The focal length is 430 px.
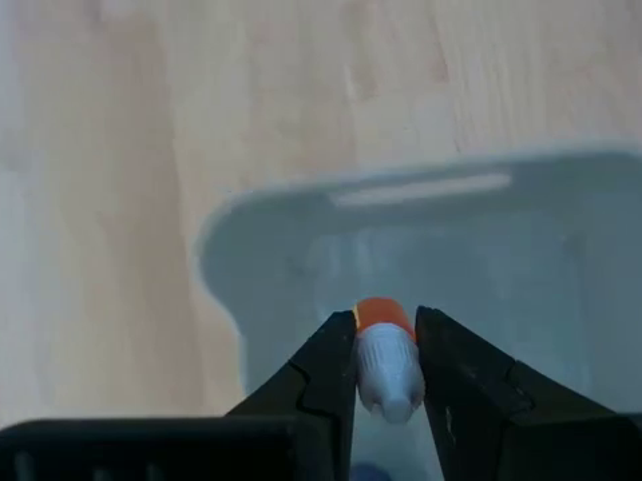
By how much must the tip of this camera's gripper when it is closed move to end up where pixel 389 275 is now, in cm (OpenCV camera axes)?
(1.4, -0.5, 7.7)

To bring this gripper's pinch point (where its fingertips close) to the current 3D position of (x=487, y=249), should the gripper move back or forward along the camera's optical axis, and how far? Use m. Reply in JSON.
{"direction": "forward", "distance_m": 0.067}

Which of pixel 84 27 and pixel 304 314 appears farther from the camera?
pixel 84 27

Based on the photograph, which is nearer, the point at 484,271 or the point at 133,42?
the point at 484,271

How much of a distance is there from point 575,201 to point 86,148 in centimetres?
23.2

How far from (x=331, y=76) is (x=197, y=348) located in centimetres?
14.1

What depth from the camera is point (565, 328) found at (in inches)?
6.61

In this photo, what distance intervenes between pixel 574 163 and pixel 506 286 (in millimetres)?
57

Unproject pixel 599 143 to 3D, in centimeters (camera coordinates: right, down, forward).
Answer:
(11.2, -3.9, 16.8)

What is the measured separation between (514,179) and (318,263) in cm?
9.0

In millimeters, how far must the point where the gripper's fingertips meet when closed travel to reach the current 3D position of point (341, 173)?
98

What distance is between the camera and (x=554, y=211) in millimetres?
171

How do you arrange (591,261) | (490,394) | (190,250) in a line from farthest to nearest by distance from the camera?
(190,250) > (591,261) > (490,394)

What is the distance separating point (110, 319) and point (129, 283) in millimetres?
21

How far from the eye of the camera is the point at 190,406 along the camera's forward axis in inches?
8.20

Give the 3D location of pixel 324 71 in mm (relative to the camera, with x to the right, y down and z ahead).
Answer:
(2, -77, 197)

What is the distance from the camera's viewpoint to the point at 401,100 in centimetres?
18.8

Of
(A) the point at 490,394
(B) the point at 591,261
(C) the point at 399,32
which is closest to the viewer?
(A) the point at 490,394

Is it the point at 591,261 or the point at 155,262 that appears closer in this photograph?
the point at 591,261

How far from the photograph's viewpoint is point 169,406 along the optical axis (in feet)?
0.693

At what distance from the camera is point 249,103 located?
20.6 centimetres

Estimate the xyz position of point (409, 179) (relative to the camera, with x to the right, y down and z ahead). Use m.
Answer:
(0.038, -0.026, 0.185)

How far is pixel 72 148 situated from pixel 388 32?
16.8 centimetres

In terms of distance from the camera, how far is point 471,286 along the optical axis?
17.7 cm

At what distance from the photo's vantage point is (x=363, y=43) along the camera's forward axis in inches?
7.60

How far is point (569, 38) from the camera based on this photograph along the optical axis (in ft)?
0.563

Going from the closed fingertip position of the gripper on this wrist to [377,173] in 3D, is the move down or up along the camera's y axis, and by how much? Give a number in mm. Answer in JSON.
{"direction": "up", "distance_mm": 50}
